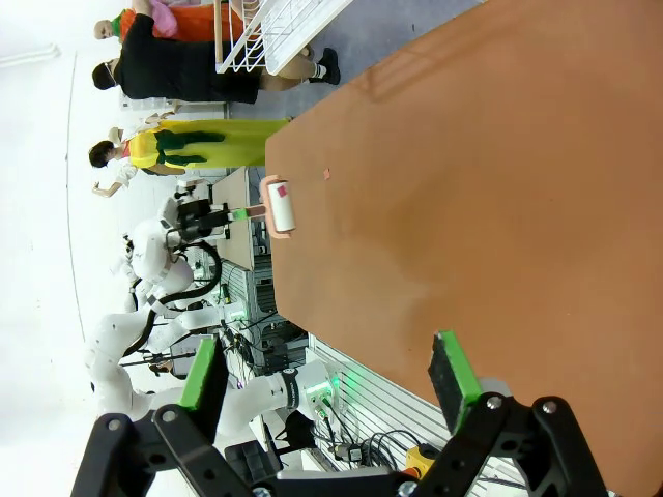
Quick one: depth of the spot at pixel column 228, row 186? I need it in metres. Around 2.396 metres.
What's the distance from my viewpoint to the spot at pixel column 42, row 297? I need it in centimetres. Maybe 314.8 centimetres.
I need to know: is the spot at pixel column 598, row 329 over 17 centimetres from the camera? Yes
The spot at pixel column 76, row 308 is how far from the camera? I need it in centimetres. Close to 333.9 centimetres.
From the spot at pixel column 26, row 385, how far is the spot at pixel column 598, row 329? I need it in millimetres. They're about 4767 millimetres apart.
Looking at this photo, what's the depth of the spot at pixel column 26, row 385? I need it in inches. Somewhere near 118.0 inches.
